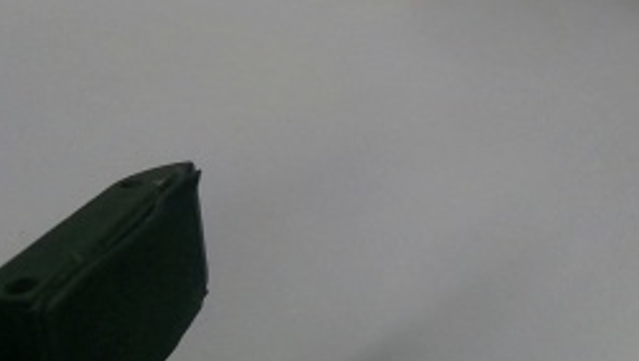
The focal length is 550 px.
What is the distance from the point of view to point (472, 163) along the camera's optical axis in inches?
7.56

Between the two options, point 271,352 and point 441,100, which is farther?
point 441,100

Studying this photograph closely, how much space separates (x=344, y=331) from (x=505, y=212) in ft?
0.22

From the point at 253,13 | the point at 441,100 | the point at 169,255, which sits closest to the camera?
the point at 169,255

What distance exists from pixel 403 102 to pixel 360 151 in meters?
0.03

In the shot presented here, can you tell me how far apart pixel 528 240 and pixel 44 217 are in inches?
5.88

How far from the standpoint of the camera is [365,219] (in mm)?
177

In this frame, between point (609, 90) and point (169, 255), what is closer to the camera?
point (169, 255)

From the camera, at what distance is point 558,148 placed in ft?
0.64

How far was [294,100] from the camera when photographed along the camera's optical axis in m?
0.22

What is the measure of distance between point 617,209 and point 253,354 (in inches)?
4.93

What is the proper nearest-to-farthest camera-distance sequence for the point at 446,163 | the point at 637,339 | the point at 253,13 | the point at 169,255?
the point at 169,255, the point at 637,339, the point at 446,163, the point at 253,13

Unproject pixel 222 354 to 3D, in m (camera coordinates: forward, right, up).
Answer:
(0.150, -0.024, -0.045)

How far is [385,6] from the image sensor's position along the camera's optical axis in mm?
262

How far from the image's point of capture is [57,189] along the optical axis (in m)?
0.19

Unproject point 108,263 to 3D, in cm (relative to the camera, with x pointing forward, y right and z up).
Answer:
(7.0, -2.4, -1.0)

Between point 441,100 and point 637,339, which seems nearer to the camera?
point 637,339

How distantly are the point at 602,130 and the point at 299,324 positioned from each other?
13.7cm

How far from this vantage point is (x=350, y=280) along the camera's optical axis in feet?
0.53

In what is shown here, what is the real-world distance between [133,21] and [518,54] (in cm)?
17.1

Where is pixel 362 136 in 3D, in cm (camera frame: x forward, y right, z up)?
(20.3, 1.6, 1.7)

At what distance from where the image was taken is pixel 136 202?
3.13 inches

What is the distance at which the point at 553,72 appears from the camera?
0.23 m
